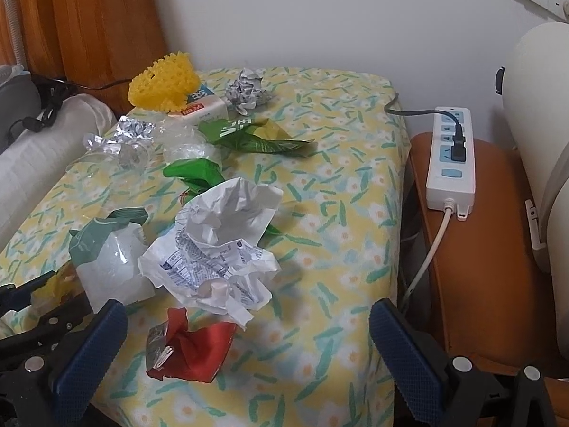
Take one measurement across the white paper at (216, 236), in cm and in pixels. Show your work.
Real size ~ 7.2 cm
Edge pixels: (183, 208), (270, 282)
Apparent size = sqrt((270 - 183)**2 + (282 - 208)**2) = 114 px
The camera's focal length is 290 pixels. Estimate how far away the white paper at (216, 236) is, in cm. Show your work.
Distance from the camera = focal length * real size / apparent size = 290 * 7.2 / 114 = 18.3 cm
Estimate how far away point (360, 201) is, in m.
0.240
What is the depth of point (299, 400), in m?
0.149
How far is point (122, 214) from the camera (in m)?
0.223
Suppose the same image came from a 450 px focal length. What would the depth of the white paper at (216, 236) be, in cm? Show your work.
Distance from the camera = focal length * real size / apparent size = 450 * 7.2 / 114 = 28.4 cm
